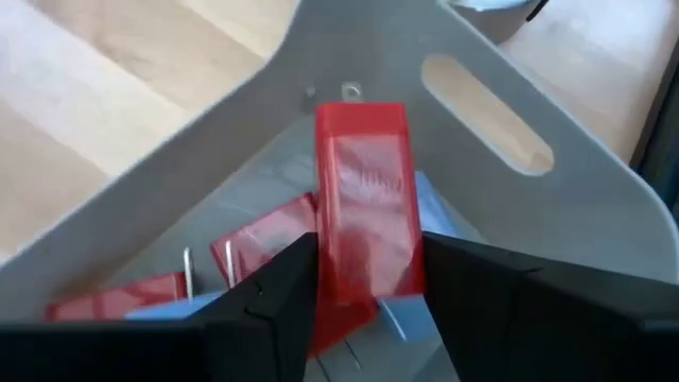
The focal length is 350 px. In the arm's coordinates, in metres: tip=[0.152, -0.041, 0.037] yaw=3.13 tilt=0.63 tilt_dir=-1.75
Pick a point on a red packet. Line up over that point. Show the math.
Red packet: pixel (363, 222)
Going straight down, the gripper lands at: (371, 247)
Gap right in the image ≈ -0.005 m
Gap up in the image ≈ 0.005 m
Image right, in the arm's axes = (cos(yaw), sin(yaw)) = (cos(3.13), sin(3.13)) = (-1.000, 0.012)
Image up, in the arm's axes = (-sin(yaw), cos(yaw)) = (-0.012, -1.000)
Move = gap right * image right + gap up * image up = -0.005 * (-1.000, 0.012) + 0.005 * (-0.012, -1.000) = (0.005, -0.005) m
Target = tip + move = (0.152, -0.041) + (0.005, -0.005) = (0.157, -0.046) m
Distance to move = sqrt(0.005^2 + (-0.005)^2) = 0.007 m
Lined up before moving (within 0.02 m)? 0.007 < 0.02, so yes
